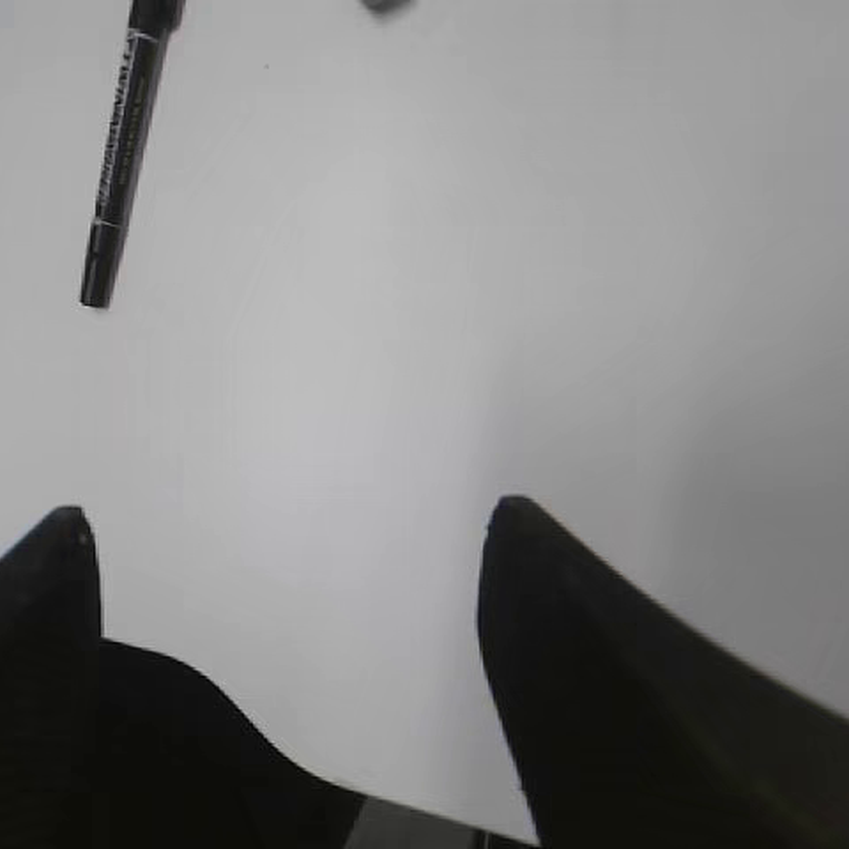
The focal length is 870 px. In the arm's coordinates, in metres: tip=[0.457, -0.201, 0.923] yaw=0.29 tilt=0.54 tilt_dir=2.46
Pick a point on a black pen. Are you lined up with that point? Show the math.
Black pen: at (98, 264)
Going straight down, the gripper lands at: (437, 481)
Error right in the picture ≈ -0.109 m
Error up in the picture ≈ 0.068 m
Picture right, in the arm's axes = (cos(yaw), sin(yaw)) = (cos(0.29), sin(0.29)) = (0.958, 0.286)
Picture up, in the arm's axes = (-sin(yaw), cos(yaw)) = (-0.286, 0.958)
Move = error right × picture right + error up × picture up = -0.109 × (0.958, 0.286) + 0.068 × (-0.286, 0.958) = (-0.124, 0.034) m
Goal = tip + move = (0.457, -0.201) + (-0.124, 0.034) = (0.333, -0.167) m
Distance to move = √((-0.124)² + 0.034²) = 0.129 m
Lined up (within 0.02 m)? 0.129 ≥ 0.02, so no
